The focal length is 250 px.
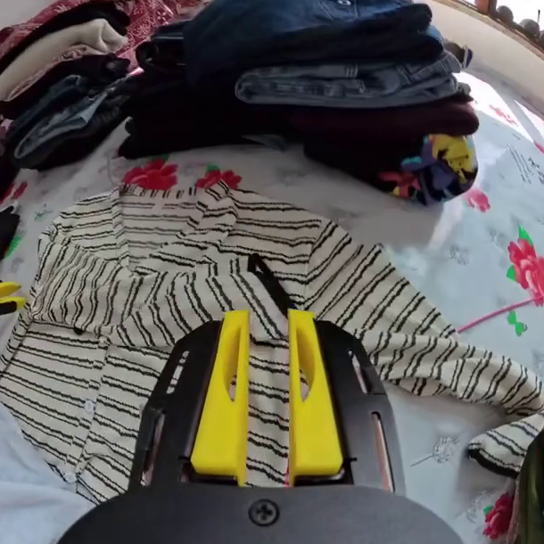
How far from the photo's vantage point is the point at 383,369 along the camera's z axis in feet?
0.832

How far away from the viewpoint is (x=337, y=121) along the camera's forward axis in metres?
0.349

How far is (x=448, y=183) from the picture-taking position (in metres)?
0.318

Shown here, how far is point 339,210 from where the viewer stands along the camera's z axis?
379 mm

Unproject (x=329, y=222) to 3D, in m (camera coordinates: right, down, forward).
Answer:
(0.079, -0.069, 0.341)

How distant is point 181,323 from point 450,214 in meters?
0.459

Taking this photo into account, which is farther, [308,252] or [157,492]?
[308,252]

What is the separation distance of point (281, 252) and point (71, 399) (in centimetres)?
37.5

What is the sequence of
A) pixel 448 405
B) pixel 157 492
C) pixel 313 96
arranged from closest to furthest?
pixel 157 492 → pixel 448 405 → pixel 313 96

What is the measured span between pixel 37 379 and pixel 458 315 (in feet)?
2.159

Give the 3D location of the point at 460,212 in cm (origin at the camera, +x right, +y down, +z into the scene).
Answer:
(33.5, -11.9, 37.5)

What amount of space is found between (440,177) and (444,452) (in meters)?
0.376

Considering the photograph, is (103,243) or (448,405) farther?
(103,243)

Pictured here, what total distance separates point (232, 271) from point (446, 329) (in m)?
0.286

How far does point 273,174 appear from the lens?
0.429 m

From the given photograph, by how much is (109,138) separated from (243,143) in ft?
1.476

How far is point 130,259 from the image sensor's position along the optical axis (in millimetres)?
358

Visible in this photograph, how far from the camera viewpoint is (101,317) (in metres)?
0.298

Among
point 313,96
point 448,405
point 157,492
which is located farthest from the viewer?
point 313,96

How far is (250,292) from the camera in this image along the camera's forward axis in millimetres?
289

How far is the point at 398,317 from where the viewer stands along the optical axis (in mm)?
291

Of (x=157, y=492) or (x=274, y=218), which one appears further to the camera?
(x=274, y=218)

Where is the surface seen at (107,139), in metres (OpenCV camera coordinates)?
(-0.467, -0.413, 0.592)
